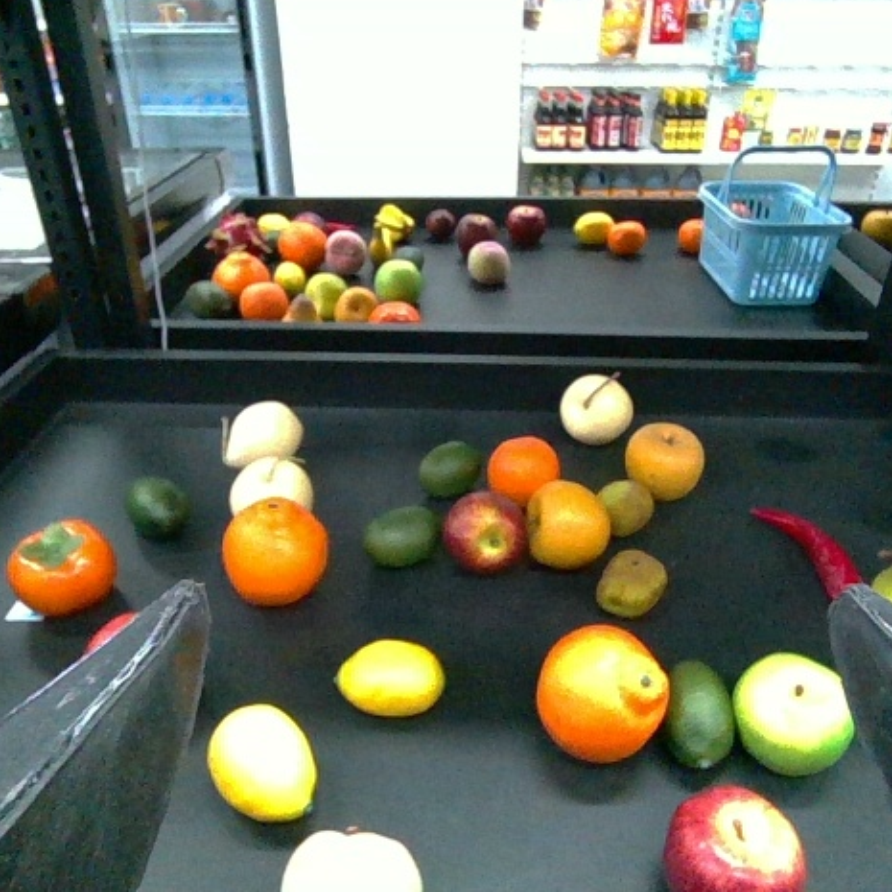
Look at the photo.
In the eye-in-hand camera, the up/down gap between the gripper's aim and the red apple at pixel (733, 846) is 34.8 centimetres down.
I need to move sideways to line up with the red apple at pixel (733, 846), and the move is 15.3 centimetres to the right.
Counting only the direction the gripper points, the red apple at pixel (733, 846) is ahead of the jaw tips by 18.4 centimetres.
